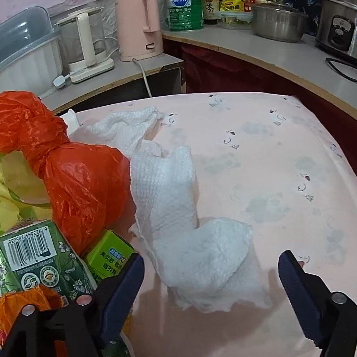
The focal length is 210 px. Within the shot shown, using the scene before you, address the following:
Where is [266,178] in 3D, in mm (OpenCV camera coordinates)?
(82, 0, 190)

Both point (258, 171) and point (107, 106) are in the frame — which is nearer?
point (258, 171)

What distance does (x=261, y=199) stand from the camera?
0.580 feet

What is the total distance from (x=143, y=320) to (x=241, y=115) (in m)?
0.251

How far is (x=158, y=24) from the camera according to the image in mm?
494

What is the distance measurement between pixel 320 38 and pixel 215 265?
0.704 metres

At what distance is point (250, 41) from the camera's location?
1.570 feet

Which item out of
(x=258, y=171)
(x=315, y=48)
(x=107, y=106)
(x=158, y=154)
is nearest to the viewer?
(x=258, y=171)

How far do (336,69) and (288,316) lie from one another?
0.482 meters

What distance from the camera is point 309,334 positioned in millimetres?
54

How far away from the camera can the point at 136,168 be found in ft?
0.540

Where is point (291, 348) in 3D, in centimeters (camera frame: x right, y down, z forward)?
(7.0, 11.1, 9.2)

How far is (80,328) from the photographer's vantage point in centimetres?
5.5

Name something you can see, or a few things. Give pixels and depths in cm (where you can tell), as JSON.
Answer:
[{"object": "red bag", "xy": [72, 172], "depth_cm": 13.6}, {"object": "rice cooker", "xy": [352, 33]}, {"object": "green carton", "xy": [34, 266], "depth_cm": 9.6}, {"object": "green tin", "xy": [185, 5]}]

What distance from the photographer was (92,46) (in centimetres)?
48.4

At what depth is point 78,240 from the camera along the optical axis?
0.402 feet

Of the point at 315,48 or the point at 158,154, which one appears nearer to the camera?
the point at 158,154

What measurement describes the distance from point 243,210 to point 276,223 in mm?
29
